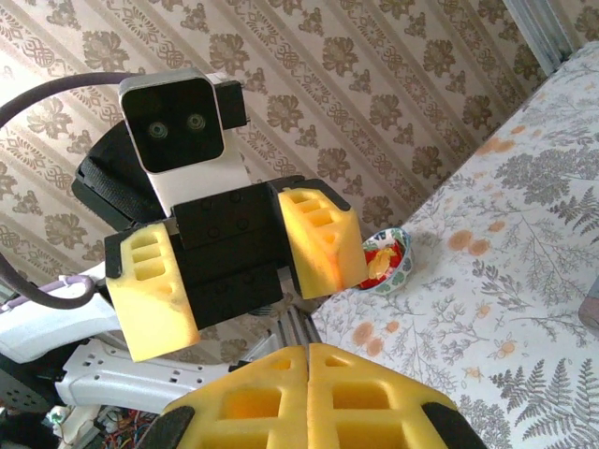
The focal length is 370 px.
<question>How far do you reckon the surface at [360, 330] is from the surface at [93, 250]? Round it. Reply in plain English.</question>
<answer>Looks like 50 cm.</answer>
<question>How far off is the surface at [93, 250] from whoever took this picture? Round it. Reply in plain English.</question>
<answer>Estimated at 67 cm.</answer>
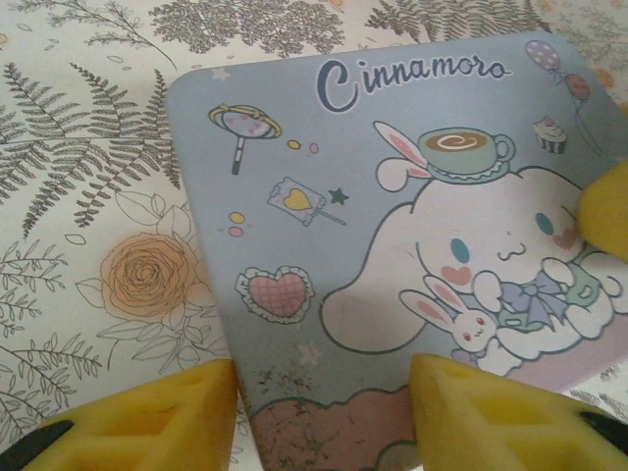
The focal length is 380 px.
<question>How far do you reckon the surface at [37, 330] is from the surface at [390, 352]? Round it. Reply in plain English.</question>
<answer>Looks like 14 cm.</answer>
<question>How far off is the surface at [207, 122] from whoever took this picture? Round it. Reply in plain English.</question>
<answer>Estimated at 11 cm.</answer>
